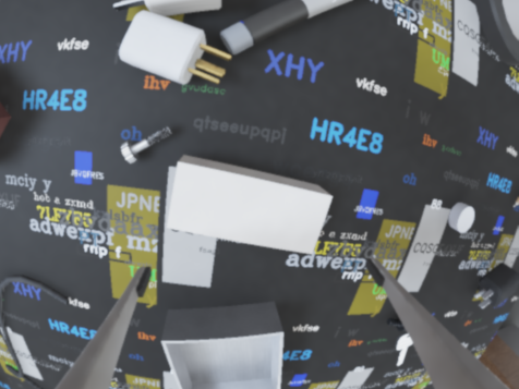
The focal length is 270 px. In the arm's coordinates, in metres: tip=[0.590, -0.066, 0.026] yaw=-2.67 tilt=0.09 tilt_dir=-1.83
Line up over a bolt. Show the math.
Bolt: pixel (134, 149)
Spot straight below the gripper: (253, 237)
Gap right in the picture: about -0.060 m
Gap up in the picture: about 0.047 m
Picture right, in the arm's axes = (cos(yaw), sin(yaw)) = (cos(-2.67), sin(-2.67)) = (-0.891, -0.454)
Picture up, in the arm's axes = (-sin(yaw), cos(yaw)) = (0.454, -0.891)
Move = gap right * picture right + gap up * picture up = -0.060 * (-0.891, -0.454) + 0.047 * (0.454, -0.891) = (0.075, -0.015) m
Target = tip + move = (0.590, -0.066) + (0.075, -0.015) = (0.665, -0.081) m
Length of the move = sqrt(0.075^2 + (-0.015)^2) = 0.076 m
Already lined up (within 0.02 m)? 0.076 >= 0.02, so no
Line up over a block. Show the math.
Block: pixel (246, 205)
Spot straight below the gripper: (253, 237)
Gap right in the picture: about -0.003 m
Gap up in the picture: about 0.018 m
Picture right, in the arm's axes = (cos(yaw), sin(yaw)) = (cos(-2.67), sin(-2.67)) = (-0.891, -0.454)
Picture up, in the arm's axes = (-sin(yaw), cos(yaw)) = (0.454, -0.891)
Move = gap right * picture right + gap up * picture up = -0.003 * (-0.891, -0.454) + 0.018 * (0.454, -0.891) = (0.011, -0.015) m
Target = tip + move = (0.590, -0.066) + (0.011, -0.015) = (0.601, -0.081) m
Length of the move = sqrt(0.011^2 + (-0.015)^2) = 0.019 m
Already lined up (within 0.02 m)? 0.019 < 0.02, so yes
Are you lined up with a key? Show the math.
Key: pixel (402, 345)
Spot straight below the gripper: (253, 237)
Gap right in the picture: about 0.158 m
Gap up in the picture: about -0.149 m
Picture right, in the arm's axes = (cos(yaw), sin(yaw)) = (cos(-2.67), sin(-2.67)) = (-0.891, -0.454)
Picture up, in the arm's axes = (-sin(yaw), cos(yaw)) = (0.454, -0.891)
Move = gap right * picture right + gap up * picture up = 0.158 * (-0.891, -0.454) + (-0.149) * (0.454, -0.891) = (-0.208, 0.061) m
Target = tip + move = (0.590, -0.066) + (-0.208, 0.061) = (0.382, -0.005) m
Length of the move = sqrt((-0.208)^2 + 0.061^2) = 0.217 m
Lined up (within 0.02 m)? 0.217 >= 0.02, so no
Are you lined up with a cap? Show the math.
Cap: pixel (461, 217)
Spot straight below the gripper: (253, 237)
Gap right in the picture: about 0.168 m
Gap up in the picture: about -0.005 m (measured in the arm's xy plane; from this camera angle, the point appears above the landing spot)
Picture right, in the arm's axes = (cos(yaw), sin(yaw)) = (cos(-2.67), sin(-2.67)) = (-0.891, -0.454)
Picture up, in the arm's axes = (-sin(yaw), cos(yaw)) = (0.454, -0.891)
Move = gap right * picture right + gap up * picture up = 0.168 * (-0.891, -0.454) + (-0.005) * (0.454, -0.891) = (-0.152, -0.072) m
Target = tip + move = (0.590, -0.066) + (-0.152, -0.072) = (0.438, -0.138) m
Length of the move = sqrt((-0.152)^2 + (-0.072)^2) = 0.168 m
Lined up (within 0.02 m)? 0.168 >= 0.02, so no
